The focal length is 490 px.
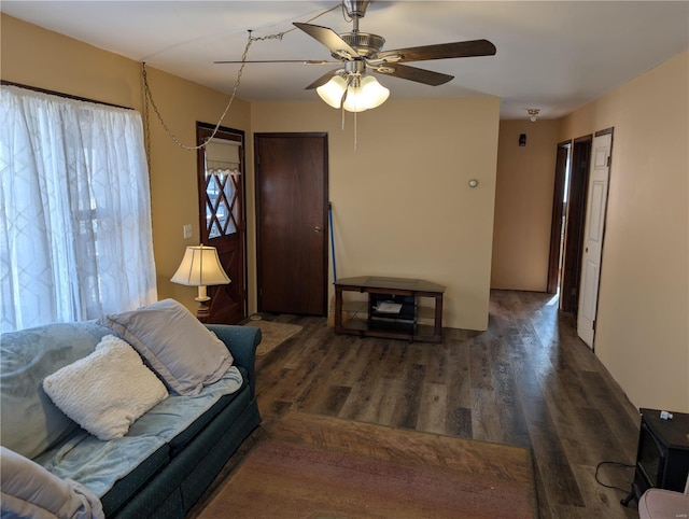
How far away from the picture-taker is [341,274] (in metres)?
5.43

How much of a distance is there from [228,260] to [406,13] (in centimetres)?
337

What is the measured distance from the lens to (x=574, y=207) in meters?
5.80

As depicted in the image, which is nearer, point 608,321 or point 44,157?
point 44,157

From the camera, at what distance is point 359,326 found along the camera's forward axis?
500 centimetres

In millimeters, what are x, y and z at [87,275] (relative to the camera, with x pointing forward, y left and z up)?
(3068, 1621, -99)

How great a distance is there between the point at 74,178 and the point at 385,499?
8.39 feet

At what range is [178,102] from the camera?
13.2 feet

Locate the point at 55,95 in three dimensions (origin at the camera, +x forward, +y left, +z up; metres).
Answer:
(2.81, 1.67, 0.95)

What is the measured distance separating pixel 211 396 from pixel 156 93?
2.44m

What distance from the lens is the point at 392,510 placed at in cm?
232

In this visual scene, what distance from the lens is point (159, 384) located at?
2.52 metres

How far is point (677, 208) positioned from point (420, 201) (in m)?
2.50

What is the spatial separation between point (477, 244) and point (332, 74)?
3000 millimetres

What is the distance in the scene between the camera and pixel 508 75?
3.79 meters

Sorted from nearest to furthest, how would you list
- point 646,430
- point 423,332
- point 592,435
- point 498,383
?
point 646,430 < point 592,435 < point 498,383 < point 423,332

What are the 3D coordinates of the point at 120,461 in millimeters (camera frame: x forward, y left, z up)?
(1971, 910, -819)

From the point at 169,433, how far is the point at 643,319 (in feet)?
10.2

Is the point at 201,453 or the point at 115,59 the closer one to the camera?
the point at 201,453

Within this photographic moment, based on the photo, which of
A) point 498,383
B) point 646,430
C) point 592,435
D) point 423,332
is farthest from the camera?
point 423,332

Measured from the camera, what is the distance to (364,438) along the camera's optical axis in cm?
297

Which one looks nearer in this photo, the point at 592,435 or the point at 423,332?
the point at 592,435

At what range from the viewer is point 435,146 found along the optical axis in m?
4.97
